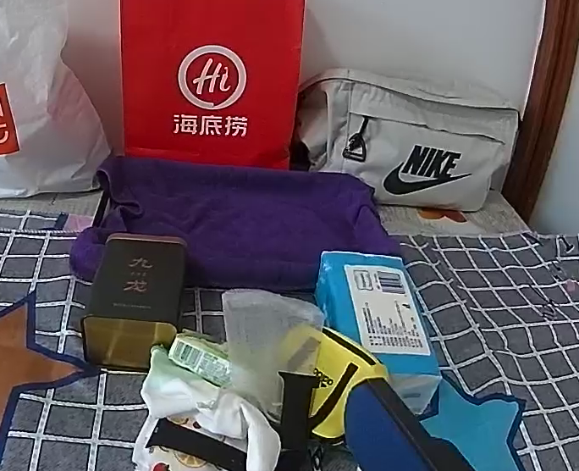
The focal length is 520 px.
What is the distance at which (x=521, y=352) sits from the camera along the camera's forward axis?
53.5 centimetres

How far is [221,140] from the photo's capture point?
674mm

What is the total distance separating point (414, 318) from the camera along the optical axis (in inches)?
18.22

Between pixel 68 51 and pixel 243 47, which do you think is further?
pixel 68 51

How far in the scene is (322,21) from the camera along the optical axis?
0.736 m

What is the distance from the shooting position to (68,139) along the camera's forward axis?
577 millimetres

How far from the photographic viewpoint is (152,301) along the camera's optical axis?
1.345 ft

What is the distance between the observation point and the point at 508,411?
44.9 centimetres

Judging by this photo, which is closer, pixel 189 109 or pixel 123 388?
pixel 123 388

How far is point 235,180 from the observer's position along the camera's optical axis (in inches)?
27.17

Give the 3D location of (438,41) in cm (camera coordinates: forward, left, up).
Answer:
(79.3, -26.2, 30.7)

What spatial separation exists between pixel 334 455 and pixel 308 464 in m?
0.023

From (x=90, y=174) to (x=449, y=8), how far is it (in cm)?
61.8

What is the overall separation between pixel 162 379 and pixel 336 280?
19.6cm

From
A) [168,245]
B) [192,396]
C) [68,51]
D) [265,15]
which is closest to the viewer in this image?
[192,396]

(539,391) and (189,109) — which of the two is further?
(189,109)

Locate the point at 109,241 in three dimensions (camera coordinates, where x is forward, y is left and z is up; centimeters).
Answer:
(47.0, 16.9, -0.5)

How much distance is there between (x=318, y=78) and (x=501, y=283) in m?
0.367

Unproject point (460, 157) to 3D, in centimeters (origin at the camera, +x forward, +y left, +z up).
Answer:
(73.4, -25.8, 10.9)

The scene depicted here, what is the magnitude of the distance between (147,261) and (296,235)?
22.9cm

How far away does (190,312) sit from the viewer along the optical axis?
49.6 cm

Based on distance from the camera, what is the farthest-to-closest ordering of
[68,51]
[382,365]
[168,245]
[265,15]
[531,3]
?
[531,3]
[68,51]
[265,15]
[168,245]
[382,365]

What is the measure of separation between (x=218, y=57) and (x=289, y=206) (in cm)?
20.9
